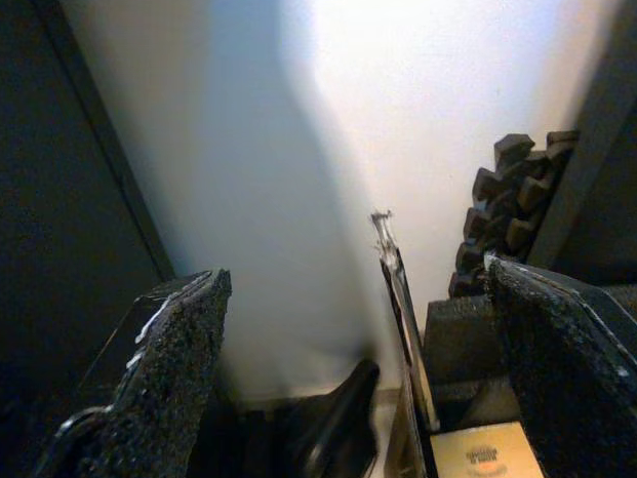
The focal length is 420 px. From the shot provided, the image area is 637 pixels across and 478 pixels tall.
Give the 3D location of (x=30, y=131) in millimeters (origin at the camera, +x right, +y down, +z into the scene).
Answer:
(-171, -63, 245)

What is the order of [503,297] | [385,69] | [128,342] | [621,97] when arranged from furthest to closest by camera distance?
[385,69]
[621,97]
[503,297]
[128,342]

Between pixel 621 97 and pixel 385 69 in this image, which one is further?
pixel 385 69

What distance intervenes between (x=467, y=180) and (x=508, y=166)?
4.5cm

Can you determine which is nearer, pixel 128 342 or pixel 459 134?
pixel 128 342

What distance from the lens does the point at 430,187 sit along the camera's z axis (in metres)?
0.469

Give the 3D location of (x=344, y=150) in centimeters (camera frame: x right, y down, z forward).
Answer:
(2.7, -9.3, 43.9)

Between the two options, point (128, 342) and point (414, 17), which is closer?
point (128, 342)

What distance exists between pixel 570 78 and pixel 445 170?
0.141 meters

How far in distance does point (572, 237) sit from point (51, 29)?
435 mm

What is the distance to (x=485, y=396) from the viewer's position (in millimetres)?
420

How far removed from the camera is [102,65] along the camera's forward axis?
0.375m

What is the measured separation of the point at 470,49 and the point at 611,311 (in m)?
0.365

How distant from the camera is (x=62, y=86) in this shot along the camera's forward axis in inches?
11.29

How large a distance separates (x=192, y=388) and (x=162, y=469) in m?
0.016

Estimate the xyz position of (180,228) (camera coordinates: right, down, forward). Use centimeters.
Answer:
(-16.9, -1.3, 50.8)

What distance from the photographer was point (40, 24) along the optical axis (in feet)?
0.887

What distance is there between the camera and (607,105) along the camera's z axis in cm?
31.1

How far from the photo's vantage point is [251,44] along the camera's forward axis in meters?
0.366

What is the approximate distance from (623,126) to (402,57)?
0.183 m

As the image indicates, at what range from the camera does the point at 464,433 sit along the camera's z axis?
0.424m

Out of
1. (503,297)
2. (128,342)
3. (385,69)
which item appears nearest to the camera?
(128,342)

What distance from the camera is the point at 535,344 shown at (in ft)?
0.270
